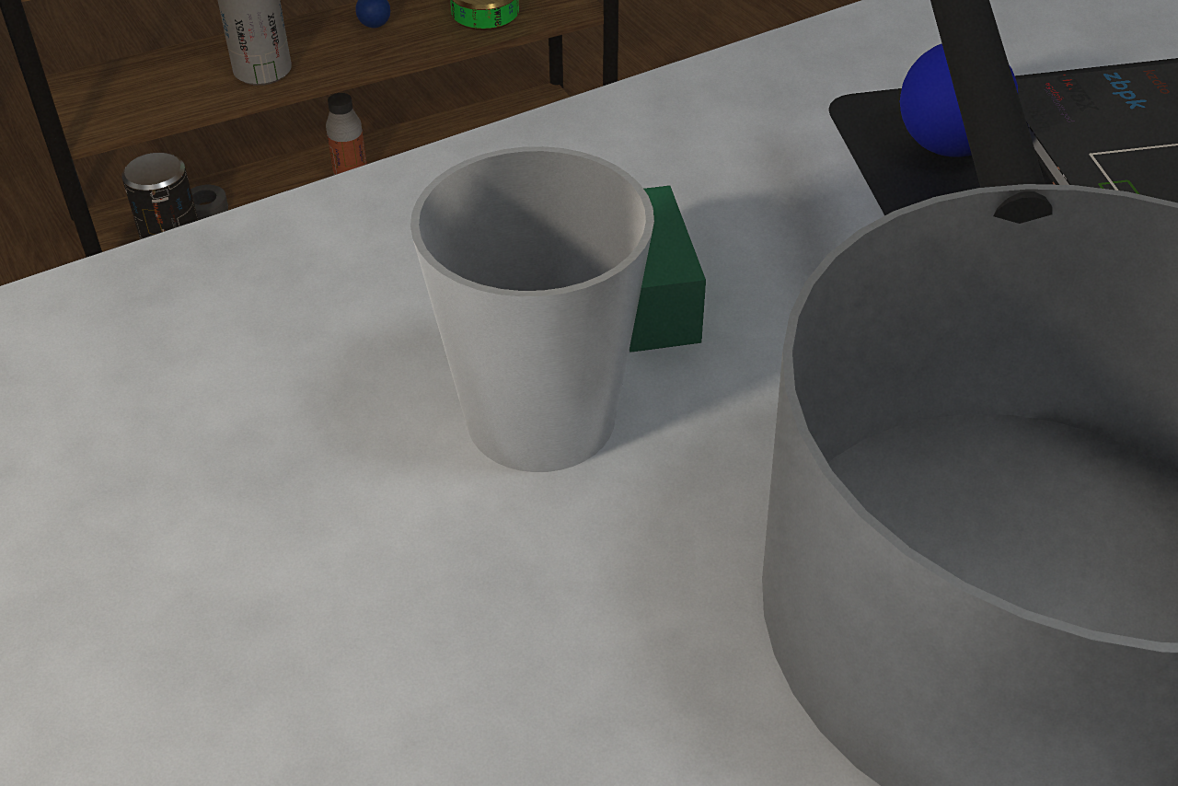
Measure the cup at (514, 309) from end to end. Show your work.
True span: about 12.4 cm
Opposite edges: (486, 456), (546, 147)
Apparent span = sqrt((546 - 486)^2 + (456 - 147)^2) = 315 px
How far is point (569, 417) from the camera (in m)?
0.53
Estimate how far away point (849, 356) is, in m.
0.52
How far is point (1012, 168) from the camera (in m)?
0.50
